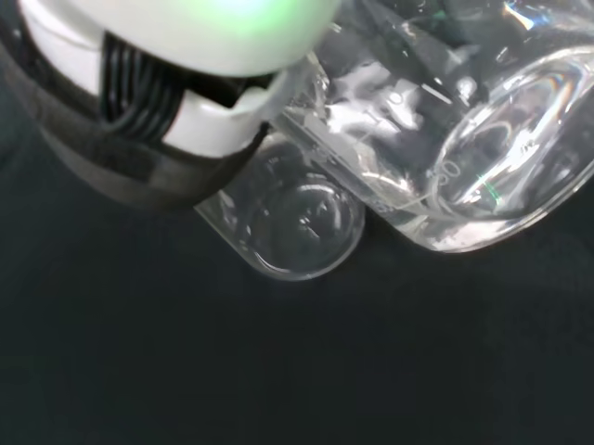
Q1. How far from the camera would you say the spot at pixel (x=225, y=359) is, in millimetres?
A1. Maybe 253 mm.

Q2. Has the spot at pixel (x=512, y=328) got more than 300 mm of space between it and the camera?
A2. no

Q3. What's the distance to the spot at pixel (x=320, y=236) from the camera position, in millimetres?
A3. The spot at pixel (x=320, y=236) sits about 268 mm away.

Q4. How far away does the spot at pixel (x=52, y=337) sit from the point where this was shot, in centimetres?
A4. 28.9 cm.

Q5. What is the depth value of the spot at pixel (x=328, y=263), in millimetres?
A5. Somewhere near 259 mm.

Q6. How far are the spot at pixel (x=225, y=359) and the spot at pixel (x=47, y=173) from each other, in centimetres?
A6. I'd say 17.8 cm.

